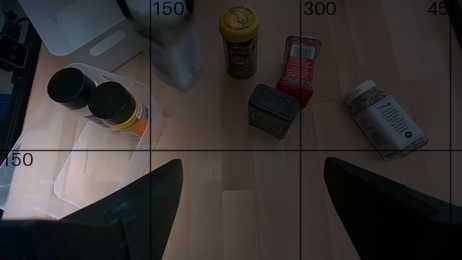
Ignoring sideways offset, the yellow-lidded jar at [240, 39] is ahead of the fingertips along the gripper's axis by 0.21 meters.
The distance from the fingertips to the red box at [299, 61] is 0.24 meters.
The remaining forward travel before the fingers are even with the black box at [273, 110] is 0.17 meters.
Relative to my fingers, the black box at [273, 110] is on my right.
